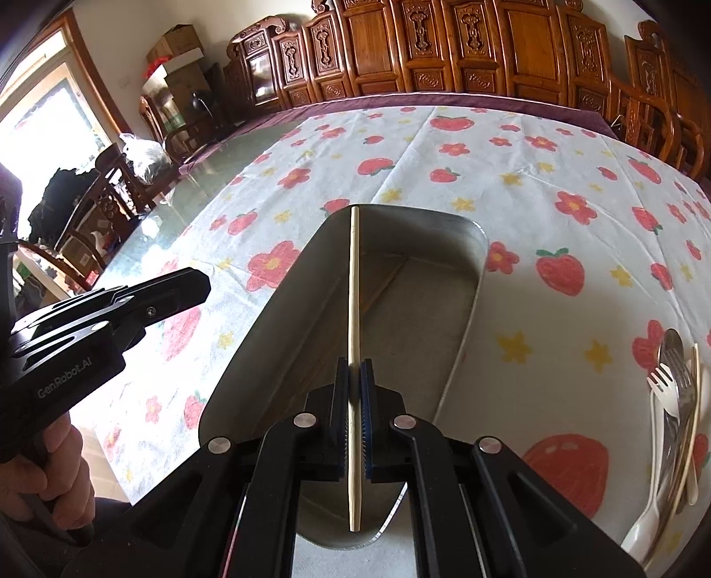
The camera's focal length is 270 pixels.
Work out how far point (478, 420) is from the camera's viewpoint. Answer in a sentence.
It's 14.6 cm away.
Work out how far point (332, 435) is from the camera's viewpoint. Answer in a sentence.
It's 7.6 cm away.
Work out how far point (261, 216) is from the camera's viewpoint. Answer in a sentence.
It's 34.5 cm away.
